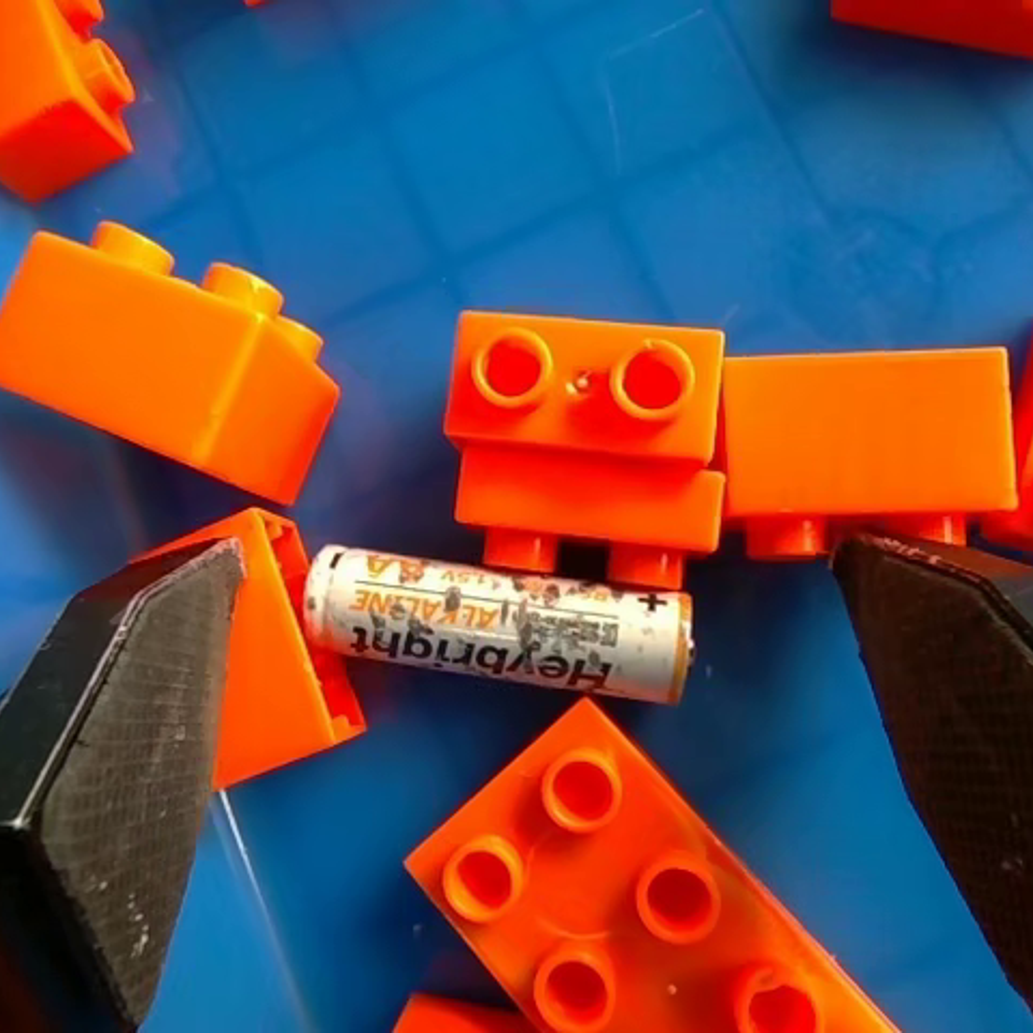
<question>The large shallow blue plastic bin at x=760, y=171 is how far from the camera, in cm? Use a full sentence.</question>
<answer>From where the picture was taken, the large shallow blue plastic bin at x=760, y=171 is about 11.1 centimeters away.</answer>
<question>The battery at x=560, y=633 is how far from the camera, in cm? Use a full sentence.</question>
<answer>From where the picture was taken, the battery at x=560, y=633 is about 9.4 centimeters away.</answer>
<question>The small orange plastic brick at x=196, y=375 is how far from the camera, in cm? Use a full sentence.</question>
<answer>From where the picture was taken, the small orange plastic brick at x=196, y=375 is about 9.0 centimeters away.</answer>
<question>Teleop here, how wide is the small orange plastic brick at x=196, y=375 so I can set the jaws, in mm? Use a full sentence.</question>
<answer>The small orange plastic brick at x=196, y=375 is approximately 18 millimeters in width.</answer>
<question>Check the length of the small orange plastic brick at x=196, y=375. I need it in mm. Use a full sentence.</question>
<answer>The longest measurement of the small orange plastic brick at x=196, y=375 is around 39 millimeters.</answer>
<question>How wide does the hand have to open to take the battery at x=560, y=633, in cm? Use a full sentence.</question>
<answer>The width of the battery at x=560, y=633 is 1.2 centimeters.</answer>
